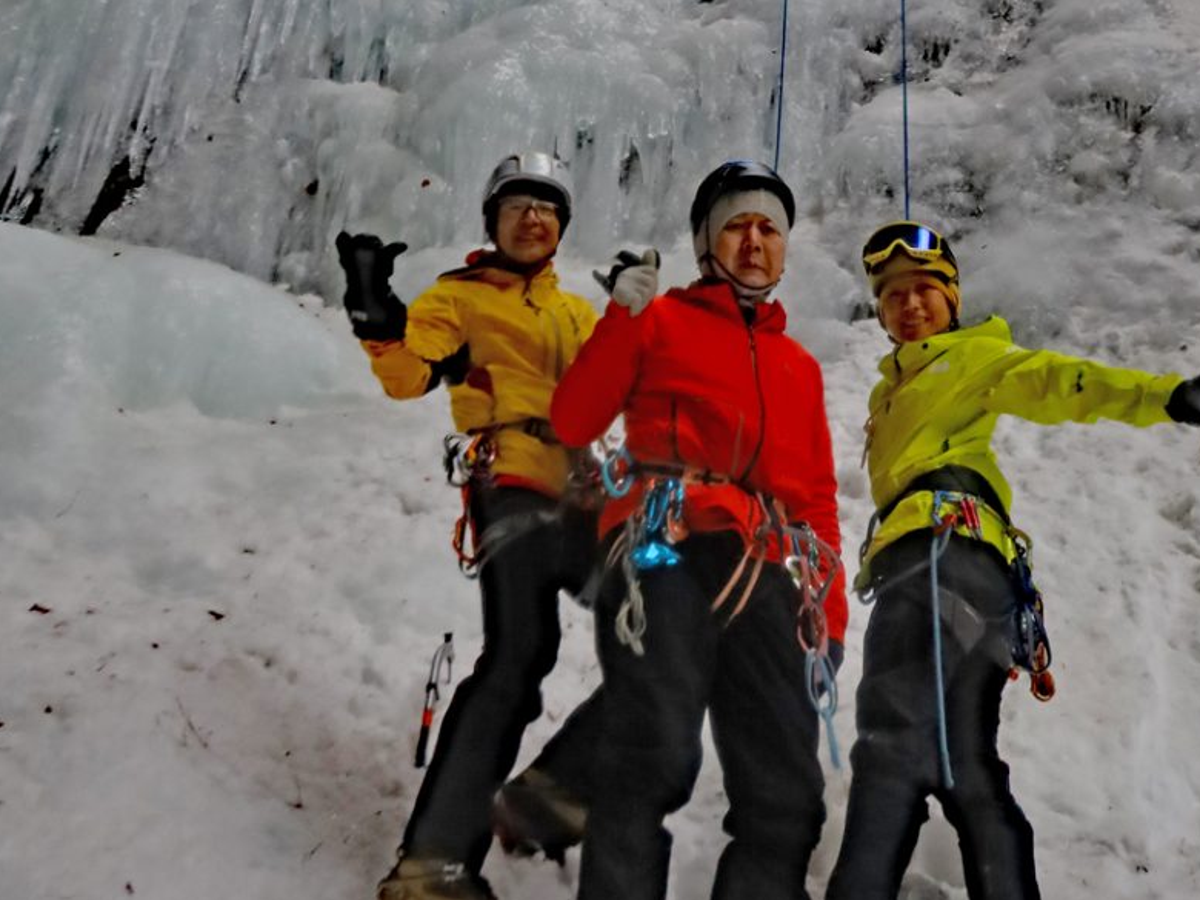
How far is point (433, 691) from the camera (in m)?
2.746
